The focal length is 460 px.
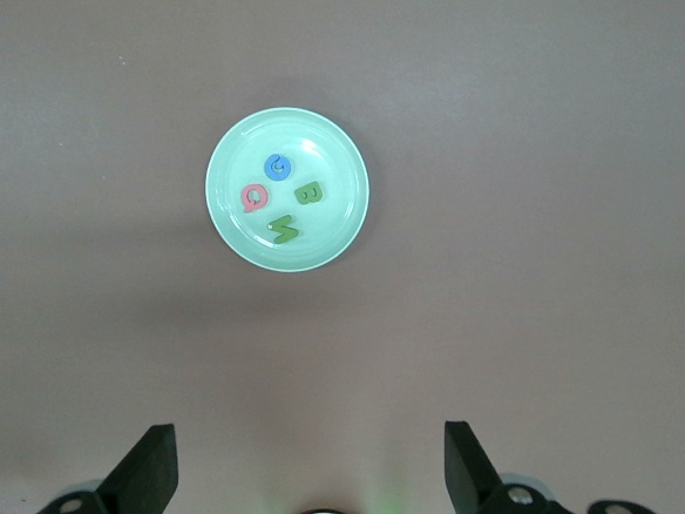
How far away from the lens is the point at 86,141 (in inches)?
22.09

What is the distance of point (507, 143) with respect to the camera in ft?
1.848

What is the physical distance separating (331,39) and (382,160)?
0.502 feet

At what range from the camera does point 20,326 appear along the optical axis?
61.7 centimetres

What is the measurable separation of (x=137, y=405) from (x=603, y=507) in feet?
2.197

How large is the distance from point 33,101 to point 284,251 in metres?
0.355

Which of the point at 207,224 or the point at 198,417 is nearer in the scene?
the point at 207,224

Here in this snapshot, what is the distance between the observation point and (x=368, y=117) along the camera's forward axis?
0.557 m

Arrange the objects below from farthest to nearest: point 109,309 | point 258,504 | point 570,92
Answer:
point 258,504, point 109,309, point 570,92

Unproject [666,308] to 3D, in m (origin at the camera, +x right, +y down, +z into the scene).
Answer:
(0.442, 0.070, 0.613)

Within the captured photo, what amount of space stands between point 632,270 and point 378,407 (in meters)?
0.392

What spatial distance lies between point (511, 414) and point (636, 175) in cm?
36.3

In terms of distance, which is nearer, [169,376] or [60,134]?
[60,134]

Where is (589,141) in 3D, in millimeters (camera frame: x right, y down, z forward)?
(306, -143, 563)

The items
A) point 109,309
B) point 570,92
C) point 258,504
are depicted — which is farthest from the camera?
point 258,504

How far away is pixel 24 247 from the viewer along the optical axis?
591mm

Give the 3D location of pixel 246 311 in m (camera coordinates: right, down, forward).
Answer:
(-0.129, 0.074, 0.613)

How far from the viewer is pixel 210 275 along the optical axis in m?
0.601

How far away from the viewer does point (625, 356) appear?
629mm

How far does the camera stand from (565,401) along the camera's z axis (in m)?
0.646

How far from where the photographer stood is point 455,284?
1.985 feet

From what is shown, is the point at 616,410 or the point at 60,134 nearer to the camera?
the point at 60,134

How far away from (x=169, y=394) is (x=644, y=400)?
0.682 metres
